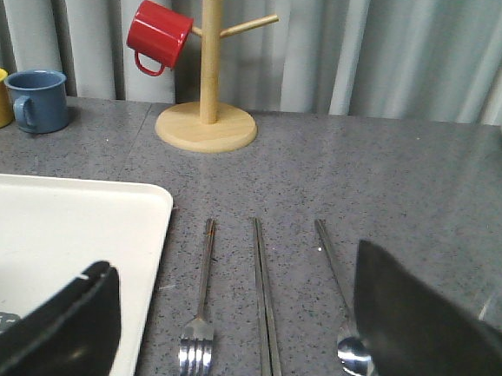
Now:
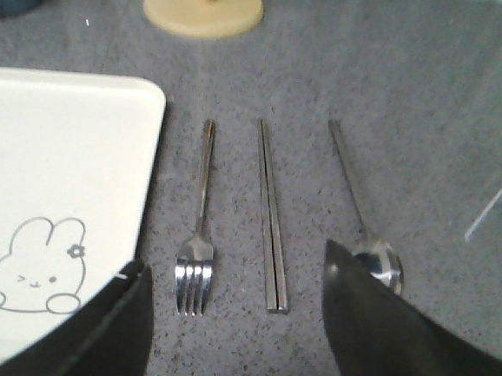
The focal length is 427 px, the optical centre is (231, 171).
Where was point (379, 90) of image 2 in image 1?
[358, 195]
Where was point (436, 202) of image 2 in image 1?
hidden
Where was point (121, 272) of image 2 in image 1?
on the gripper
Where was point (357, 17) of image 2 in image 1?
[336, 135]
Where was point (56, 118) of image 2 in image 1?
[77, 217]
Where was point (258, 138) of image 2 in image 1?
[253, 234]
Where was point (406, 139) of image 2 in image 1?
[384, 236]
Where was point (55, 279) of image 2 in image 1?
hidden
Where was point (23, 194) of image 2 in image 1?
[45, 283]
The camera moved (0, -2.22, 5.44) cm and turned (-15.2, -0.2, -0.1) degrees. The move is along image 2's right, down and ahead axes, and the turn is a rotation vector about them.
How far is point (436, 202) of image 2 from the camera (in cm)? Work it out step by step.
Same point in image 1: hidden, so can't triangulate
Depth ≈ 34.7 cm
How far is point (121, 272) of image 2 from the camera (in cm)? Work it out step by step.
Same point in image 1: it moves with the camera, so can't triangulate
Depth ≈ 10.6 cm
